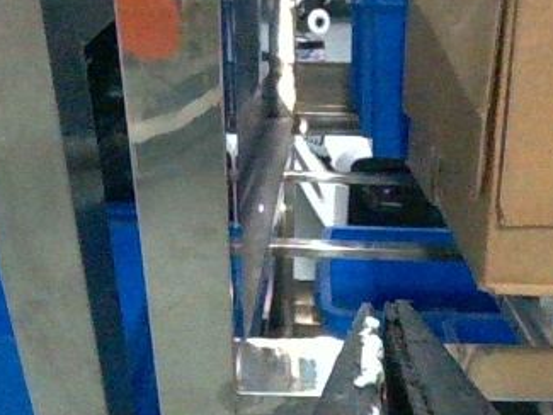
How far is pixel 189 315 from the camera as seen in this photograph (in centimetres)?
30.1

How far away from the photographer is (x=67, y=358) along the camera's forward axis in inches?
12.46

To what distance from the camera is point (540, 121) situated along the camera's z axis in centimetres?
34.9

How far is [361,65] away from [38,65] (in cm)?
53.6

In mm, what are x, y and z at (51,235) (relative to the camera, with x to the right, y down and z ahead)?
(-90, 11, 283)

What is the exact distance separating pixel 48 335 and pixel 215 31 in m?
0.158

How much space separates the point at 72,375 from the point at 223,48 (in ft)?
0.555

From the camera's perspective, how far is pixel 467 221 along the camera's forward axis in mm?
419

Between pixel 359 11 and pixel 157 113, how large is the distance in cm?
50.0

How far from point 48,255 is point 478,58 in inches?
9.82

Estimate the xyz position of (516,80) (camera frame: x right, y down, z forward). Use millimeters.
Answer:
(123, -65, 342)

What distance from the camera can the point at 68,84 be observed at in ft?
0.860

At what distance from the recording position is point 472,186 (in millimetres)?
393

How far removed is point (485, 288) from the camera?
384mm

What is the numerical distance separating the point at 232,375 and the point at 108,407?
0.211 feet

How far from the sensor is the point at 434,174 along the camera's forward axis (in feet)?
1.703

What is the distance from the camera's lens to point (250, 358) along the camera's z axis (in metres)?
0.339

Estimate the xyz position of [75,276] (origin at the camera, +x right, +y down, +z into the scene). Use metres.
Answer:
(-0.083, 0.028, 0.293)
